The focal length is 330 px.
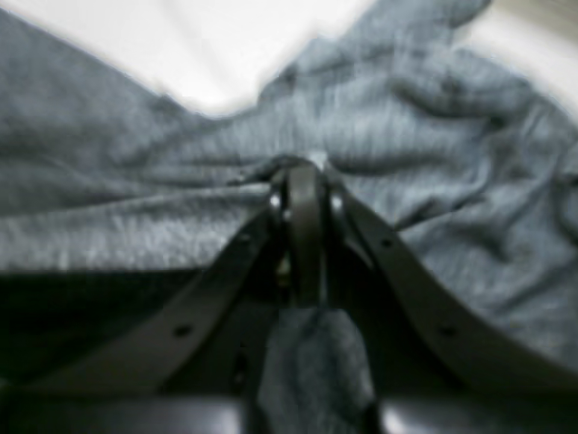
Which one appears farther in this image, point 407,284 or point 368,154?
point 368,154

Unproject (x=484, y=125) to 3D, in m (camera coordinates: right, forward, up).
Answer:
(0.159, 0.254, 0.075)

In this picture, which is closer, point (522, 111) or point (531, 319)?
point (531, 319)

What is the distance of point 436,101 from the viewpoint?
0.255m

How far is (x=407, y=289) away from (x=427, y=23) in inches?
12.53

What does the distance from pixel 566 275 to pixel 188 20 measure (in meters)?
0.346

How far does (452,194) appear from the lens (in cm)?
21.5

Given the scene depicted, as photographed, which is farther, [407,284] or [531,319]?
[531,319]

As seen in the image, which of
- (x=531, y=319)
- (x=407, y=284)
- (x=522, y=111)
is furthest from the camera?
(x=522, y=111)

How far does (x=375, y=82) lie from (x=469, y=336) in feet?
0.822

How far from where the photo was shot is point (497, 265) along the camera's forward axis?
199 mm

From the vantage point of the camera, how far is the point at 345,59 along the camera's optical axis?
0.890ft

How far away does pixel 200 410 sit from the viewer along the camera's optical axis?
3.8cm

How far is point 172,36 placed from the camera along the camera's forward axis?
27.2 centimetres

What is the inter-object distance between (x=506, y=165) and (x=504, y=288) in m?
0.103

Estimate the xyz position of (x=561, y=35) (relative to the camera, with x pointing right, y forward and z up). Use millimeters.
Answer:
(277, 309, 185)

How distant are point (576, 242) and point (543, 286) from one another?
53 mm

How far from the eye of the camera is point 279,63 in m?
0.268

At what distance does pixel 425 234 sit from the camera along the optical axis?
20.0cm

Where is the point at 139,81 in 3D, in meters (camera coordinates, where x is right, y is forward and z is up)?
(-0.109, 0.254, 0.100)

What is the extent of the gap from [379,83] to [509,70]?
12.1 cm

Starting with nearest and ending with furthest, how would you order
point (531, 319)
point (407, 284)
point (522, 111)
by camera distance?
point (407, 284) → point (531, 319) → point (522, 111)

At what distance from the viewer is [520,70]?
28.4 cm
